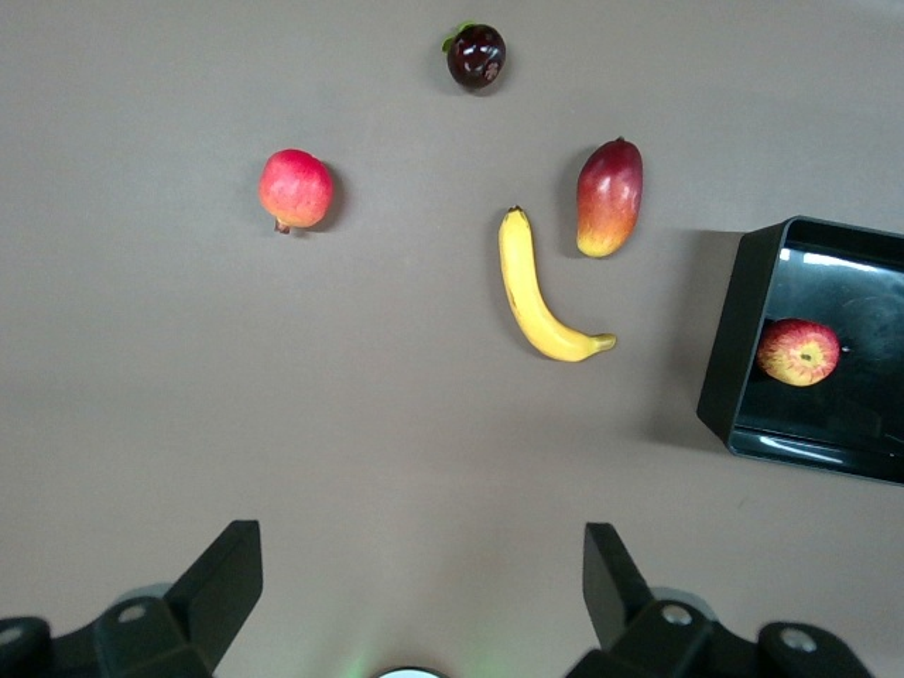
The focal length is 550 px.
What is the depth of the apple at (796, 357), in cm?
56.7
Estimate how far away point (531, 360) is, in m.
0.643
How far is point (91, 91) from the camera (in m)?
0.608
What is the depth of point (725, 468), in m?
0.658
